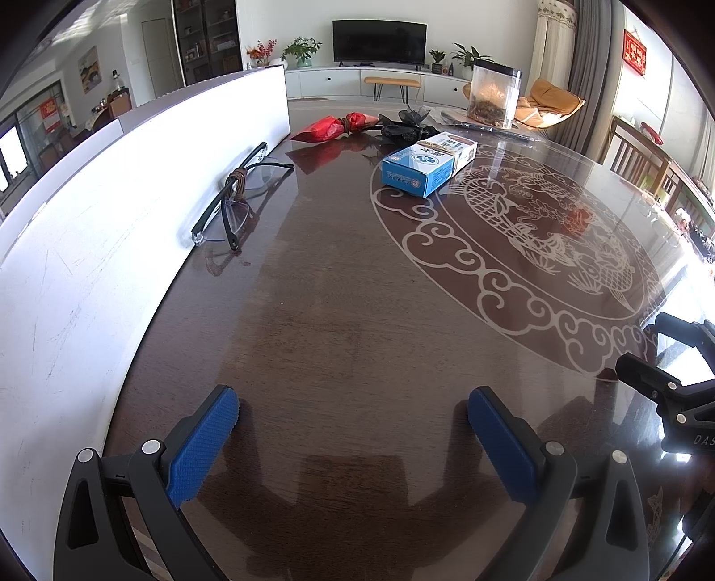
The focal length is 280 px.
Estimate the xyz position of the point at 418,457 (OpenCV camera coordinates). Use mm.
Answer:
(28, 61, 99)

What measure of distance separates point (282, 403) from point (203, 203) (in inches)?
6.40

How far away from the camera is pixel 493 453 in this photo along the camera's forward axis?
7.9 centimetres

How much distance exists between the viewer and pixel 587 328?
0.433ft

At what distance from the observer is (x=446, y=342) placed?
0.13 meters

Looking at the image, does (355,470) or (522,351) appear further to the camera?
(522,351)

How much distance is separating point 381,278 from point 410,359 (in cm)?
5.1

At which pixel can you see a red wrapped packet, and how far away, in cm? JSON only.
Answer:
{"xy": [333, 128], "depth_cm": 26.6}

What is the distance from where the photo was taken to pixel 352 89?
6.604ft

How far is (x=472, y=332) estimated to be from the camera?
0.437ft

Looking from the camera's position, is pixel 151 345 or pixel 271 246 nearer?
pixel 151 345

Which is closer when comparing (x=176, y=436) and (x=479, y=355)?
(x=176, y=436)

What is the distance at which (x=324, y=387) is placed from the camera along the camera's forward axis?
11.8cm

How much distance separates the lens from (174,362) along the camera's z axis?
0.12 m

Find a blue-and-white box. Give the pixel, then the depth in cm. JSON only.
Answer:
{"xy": [427, 163], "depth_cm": 19.3}

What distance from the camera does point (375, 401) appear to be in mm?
114

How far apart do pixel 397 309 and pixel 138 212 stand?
0.518 feet

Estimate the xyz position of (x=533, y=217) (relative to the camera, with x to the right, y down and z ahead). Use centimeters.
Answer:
(16.5, -8.2, 19.8)

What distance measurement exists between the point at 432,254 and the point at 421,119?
0.21 meters

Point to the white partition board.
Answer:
[112,215]
